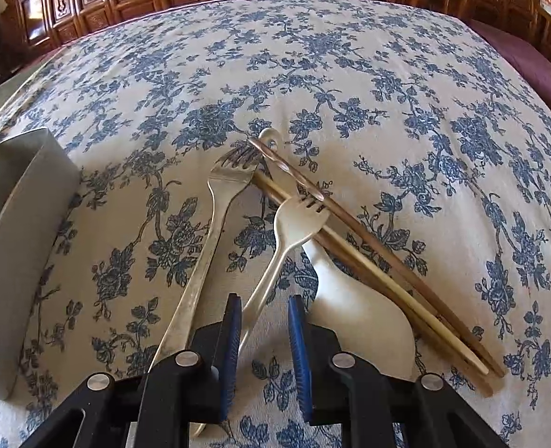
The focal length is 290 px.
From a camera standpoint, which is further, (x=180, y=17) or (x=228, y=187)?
(x=180, y=17)

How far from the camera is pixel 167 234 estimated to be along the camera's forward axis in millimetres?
167

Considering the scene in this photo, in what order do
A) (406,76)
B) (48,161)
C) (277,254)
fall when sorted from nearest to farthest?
(277,254)
(48,161)
(406,76)

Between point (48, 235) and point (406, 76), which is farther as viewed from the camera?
point (406, 76)

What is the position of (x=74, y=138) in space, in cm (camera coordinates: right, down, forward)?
(-20.9, -9.2, 24.2)

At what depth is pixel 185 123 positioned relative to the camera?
8.91 inches

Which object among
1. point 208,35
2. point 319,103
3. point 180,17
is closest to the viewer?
point 319,103

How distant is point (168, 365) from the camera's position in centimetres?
7.1

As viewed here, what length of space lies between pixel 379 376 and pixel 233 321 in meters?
0.054

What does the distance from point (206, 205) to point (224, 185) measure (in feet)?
0.065

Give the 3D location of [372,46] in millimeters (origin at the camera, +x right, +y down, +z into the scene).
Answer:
(122, -220, 297)

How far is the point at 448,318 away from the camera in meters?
0.125

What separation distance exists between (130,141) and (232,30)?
255 mm

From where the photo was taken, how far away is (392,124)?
0.209m

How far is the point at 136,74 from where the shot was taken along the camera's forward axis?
0.996 ft

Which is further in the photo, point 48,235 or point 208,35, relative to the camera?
point 208,35

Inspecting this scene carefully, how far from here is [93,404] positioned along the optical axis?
0.169 feet

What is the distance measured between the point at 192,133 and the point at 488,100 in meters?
0.306

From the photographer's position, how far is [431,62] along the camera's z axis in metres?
0.276

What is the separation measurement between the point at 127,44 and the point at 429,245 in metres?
0.539

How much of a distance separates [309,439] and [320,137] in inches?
7.43

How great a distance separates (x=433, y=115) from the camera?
0.213 metres

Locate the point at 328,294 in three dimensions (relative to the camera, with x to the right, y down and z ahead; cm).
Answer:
(2.4, 3.2, 12.9)
